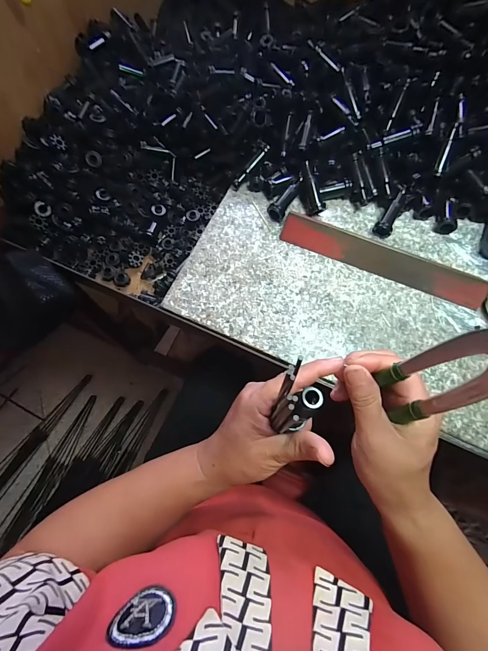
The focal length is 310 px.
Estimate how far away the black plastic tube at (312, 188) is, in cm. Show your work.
Edge pixels: (303, 162), (322, 212)
Physical size ~ 7.1 cm
Size in the image = sqrt((322 - 303)**2 + (212 - 162)**2) = 53 px
Depth = focal length * physical size / size in the image = 310 * 7.1 / 53 = 41.5 cm
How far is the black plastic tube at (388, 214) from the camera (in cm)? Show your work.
Edge pixels: (403, 188), (378, 237)
Physical size ~ 7.3 cm
Size in the image = sqrt((403 - 378)**2 + (237 - 188)**2) = 55 px
Depth = focal length * physical size / size in the image = 310 * 7.3 / 55 = 41.1 cm
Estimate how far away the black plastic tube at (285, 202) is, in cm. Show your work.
Edge pixels: (297, 181), (272, 221)
Physical size ~ 6.2 cm
Size in the image = sqrt((297 - 272)**2 + (221 - 181)**2) = 47 px
Depth = focal length * physical size / size in the image = 310 * 6.2 / 47 = 40.9 cm
